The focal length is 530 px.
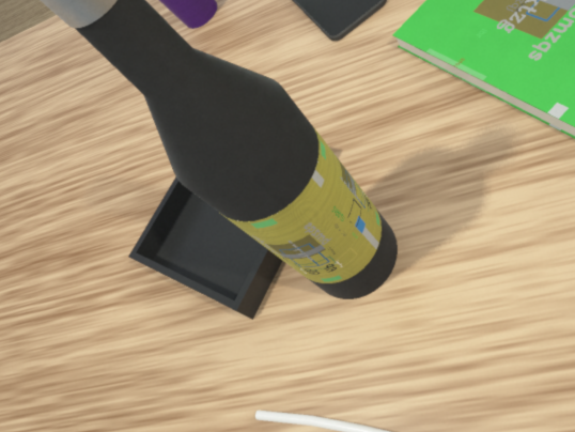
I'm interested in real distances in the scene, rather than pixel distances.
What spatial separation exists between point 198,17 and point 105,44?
1.590ft

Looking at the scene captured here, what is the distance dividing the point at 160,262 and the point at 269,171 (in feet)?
0.946

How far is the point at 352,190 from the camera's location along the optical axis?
0.342m

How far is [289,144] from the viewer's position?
27.3 centimetres

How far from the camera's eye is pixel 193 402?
448 millimetres

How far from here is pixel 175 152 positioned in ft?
0.873

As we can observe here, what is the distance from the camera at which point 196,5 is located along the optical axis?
649 mm

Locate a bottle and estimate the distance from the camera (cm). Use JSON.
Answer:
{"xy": [228, 130], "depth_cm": 25.4}

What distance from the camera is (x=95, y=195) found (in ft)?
2.050

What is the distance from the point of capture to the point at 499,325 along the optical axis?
360 millimetres

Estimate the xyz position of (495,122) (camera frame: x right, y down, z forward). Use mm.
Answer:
(170, -77, 424)

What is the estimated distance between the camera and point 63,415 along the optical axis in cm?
50.7

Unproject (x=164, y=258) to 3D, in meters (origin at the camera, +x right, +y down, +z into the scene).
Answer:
(-0.119, 0.040, 0.528)
